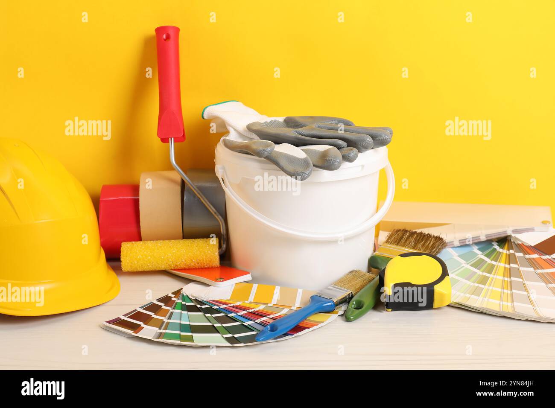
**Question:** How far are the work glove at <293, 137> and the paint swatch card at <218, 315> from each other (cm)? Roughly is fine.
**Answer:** 22

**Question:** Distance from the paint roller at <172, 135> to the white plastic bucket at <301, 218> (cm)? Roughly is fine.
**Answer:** 21

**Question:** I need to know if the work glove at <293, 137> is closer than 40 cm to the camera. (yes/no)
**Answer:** No

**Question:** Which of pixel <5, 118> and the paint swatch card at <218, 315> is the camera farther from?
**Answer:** pixel <5, 118>

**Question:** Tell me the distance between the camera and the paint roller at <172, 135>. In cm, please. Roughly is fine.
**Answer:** 98

